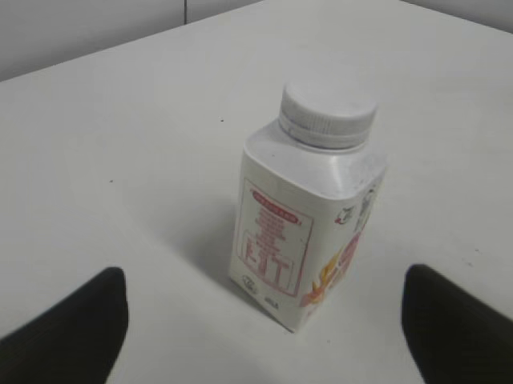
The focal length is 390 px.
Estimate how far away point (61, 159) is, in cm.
28.8
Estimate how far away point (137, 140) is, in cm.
31.5
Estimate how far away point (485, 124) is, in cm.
38.3
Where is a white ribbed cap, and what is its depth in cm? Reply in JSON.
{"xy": [323, 114], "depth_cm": 16.7}
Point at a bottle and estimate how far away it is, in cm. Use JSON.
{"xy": [313, 172], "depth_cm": 17.2}
